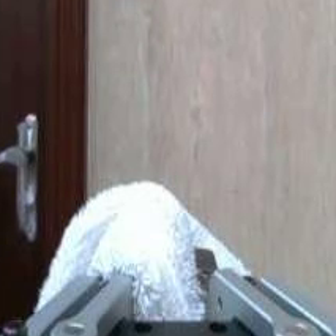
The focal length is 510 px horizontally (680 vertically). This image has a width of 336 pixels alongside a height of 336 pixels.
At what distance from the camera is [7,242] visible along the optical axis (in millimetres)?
834

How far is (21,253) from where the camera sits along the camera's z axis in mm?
833

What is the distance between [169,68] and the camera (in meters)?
0.69

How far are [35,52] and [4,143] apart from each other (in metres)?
0.12

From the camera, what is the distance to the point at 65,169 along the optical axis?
69.6cm

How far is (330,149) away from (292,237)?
0.329 feet

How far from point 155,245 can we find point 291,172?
20.70 inches

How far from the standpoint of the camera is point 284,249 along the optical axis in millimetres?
696

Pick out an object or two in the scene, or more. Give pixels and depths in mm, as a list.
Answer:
- towel [134,253]: 186 mm

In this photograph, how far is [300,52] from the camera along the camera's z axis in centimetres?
67.6

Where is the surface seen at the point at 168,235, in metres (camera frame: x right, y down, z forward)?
(0.000, 0.018, 0.194)

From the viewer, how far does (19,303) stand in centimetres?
84.1

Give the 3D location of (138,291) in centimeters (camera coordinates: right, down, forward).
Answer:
(-1.1, 3.1, 17.9)

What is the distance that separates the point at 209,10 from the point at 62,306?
571 millimetres

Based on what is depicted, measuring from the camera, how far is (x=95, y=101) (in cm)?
70.7

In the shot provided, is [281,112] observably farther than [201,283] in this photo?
Yes

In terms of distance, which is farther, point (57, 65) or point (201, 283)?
point (57, 65)
